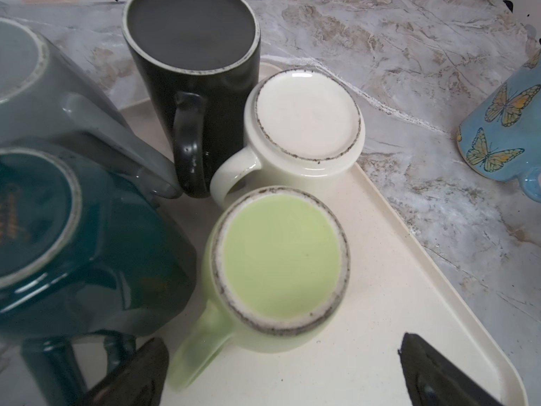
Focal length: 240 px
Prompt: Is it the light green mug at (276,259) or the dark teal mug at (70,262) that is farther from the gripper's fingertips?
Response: the dark teal mug

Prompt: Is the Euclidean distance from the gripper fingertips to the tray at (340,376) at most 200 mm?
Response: yes

